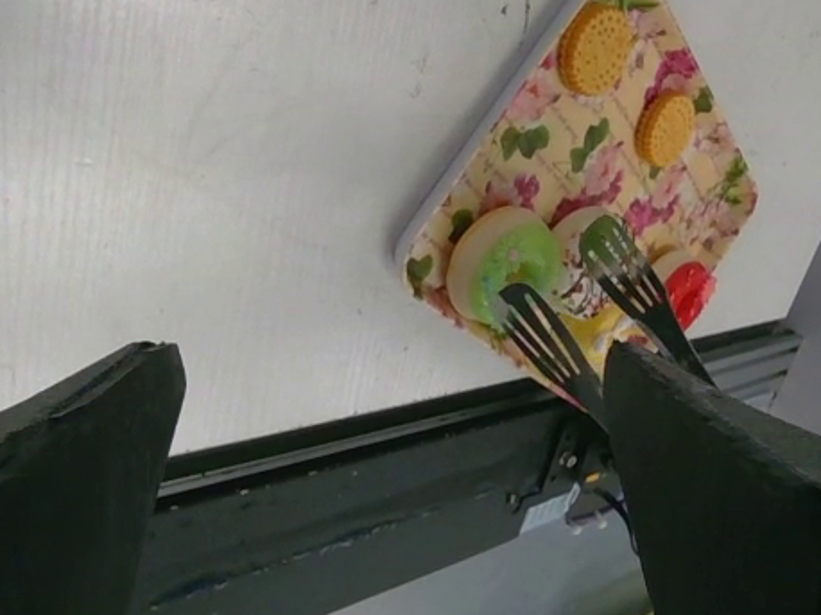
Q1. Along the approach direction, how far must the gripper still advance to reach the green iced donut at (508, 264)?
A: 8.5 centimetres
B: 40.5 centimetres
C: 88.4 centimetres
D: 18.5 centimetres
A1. D

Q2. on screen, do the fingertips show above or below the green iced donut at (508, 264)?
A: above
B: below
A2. B

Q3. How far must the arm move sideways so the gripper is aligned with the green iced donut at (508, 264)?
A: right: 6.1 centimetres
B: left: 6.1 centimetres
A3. A

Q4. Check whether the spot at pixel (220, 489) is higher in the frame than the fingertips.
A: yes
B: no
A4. B

